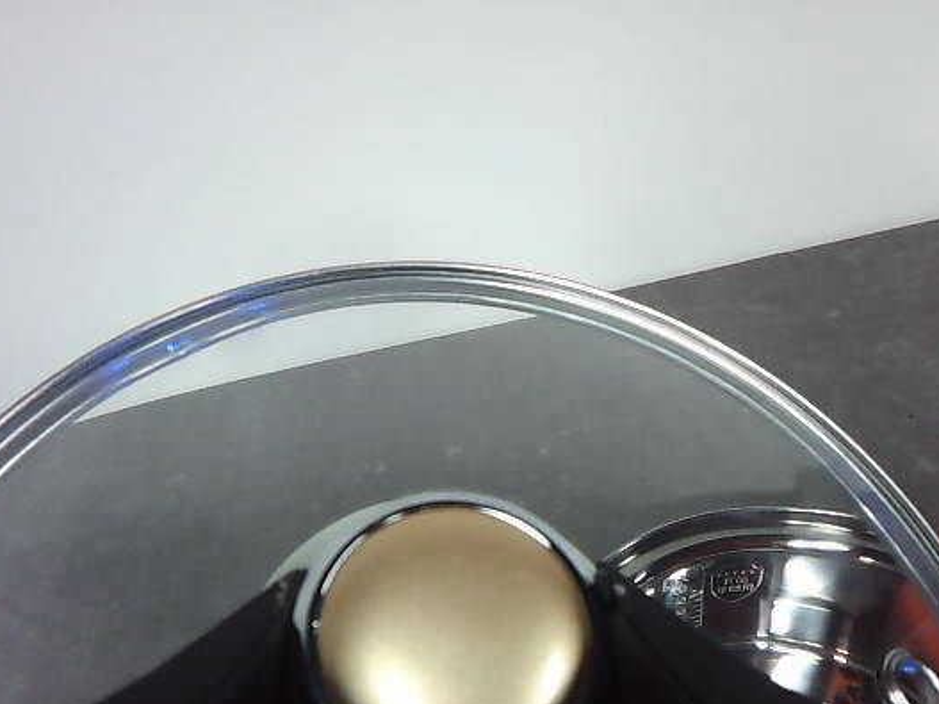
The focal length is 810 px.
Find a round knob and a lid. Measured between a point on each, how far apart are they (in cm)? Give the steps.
Round knob: at (455, 624), depth ~ 10.1 cm
Lid: at (375, 556), depth ~ 10.7 cm
Gap in the image plane ~ 1.3 cm
Depth gap = 10.7 - 10.1 = 0.6 cm
Total distance = sqrt(gap in the image plane**2 + depth gap**2) = sqrt(1.3**2 + 0.6**2) = 1.4 cm
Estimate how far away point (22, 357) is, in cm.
79.9
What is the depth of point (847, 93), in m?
0.771
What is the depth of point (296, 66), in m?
0.686
